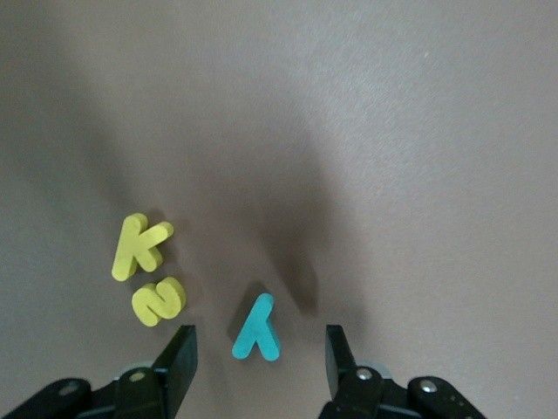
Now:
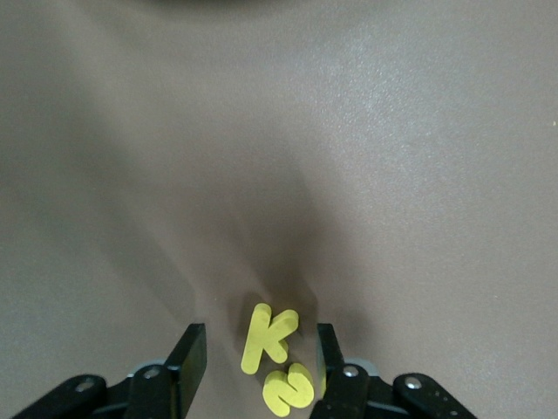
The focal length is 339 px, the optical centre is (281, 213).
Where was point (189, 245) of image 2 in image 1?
[70, 149]
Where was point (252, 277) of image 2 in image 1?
[130, 186]
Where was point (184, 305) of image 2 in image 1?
[63, 209]
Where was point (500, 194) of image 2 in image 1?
[371, 121]
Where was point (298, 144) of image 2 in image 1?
[178, 54]
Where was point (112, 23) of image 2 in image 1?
out of view
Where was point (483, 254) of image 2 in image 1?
[352, 181]
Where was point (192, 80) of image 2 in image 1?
out of view
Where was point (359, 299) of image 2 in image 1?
[232, 217]
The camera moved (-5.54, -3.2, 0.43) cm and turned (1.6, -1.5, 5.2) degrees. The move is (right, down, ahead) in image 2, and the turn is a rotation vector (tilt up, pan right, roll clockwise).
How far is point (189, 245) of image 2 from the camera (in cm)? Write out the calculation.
Match in image 1: (70, 149)
Lens distortion: small
With the camera's turn undone = (70, 149) rotated by (-1.6, 1.5, -5.2) degrees = (79, 178)
Disparity in x = 79 − 189 = -110 px
Pixels from centre = 79 − 281 = -202 px
Depth = (focal length × move right − pixels from centre × move ahead) / disparity = (339 × (-5.54) − (-202) × 0.43) / (-110) = (-1878.06 − (-86.86)) / (-110) = -1791.2 / (-110) = 16.3 cm
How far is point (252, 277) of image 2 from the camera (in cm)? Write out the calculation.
Match in image 1: (130, 186)
Lens distortion: small
With the camera's turn undone = (130, 186) rotated by (-1.6, 1.5, -5.2) degrees = (139, 209)
Disparity in x = 139 − 252 = -113 px
Pixels from centre = 139 − 281 = -142 px
Depth = (focal length × move right − pixels from centre × move ahead) / disparity = (339 × (-5.54) − (-142) × 0.43) / (-113) = (-1878.06 − (-61.06)) / (-113) = -1817 / (-113) = 16.1 cm
